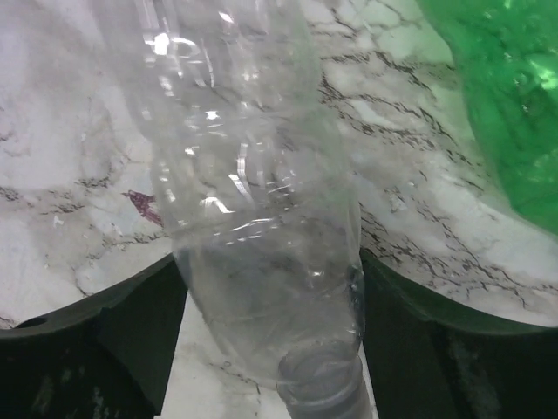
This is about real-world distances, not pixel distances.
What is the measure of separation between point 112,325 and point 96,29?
5.09 inches

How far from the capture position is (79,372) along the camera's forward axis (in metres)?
0.072

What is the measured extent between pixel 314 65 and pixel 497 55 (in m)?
0.068

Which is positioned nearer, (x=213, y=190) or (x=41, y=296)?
(x=213, y=190)

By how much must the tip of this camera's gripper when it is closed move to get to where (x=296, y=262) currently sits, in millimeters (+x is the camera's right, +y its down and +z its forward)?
(12, 3, 5)

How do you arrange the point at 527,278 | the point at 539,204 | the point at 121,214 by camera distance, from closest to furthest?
the point at 539,204 → the point at 527,278 → the point at 121,214

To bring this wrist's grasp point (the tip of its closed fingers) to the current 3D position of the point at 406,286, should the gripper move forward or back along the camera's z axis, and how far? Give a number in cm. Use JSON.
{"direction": "back", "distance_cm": 5.2}

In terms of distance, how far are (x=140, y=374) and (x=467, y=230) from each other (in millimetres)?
133

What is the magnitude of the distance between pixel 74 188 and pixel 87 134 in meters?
0.027

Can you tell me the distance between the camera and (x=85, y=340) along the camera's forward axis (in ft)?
0.242

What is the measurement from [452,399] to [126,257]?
152 millimetres

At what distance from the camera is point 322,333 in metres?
0.153

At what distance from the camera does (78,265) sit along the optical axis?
0.571 feet

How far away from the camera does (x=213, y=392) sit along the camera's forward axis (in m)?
0.179

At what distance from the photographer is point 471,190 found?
139mm

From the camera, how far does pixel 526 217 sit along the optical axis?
0.127m

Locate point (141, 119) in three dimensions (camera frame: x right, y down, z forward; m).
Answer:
(-0.063, -0.042, 0.152)

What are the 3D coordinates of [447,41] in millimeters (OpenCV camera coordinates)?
(62, -64, 127)

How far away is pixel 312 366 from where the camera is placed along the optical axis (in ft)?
0.497

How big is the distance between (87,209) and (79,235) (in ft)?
0.049

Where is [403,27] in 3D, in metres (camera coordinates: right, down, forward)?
(0.047, -0.071, 0.129)

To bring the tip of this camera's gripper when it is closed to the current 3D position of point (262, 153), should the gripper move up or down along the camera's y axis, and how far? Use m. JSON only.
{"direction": "up", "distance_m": 0.045}

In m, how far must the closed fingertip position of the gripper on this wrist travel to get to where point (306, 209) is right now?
0.027

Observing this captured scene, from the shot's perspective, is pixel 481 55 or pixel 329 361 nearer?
pixel 481 55

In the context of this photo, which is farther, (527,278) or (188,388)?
(188,388)

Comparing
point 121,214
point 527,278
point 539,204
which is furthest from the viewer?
point 121,214

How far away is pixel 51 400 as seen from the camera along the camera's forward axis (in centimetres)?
6.5
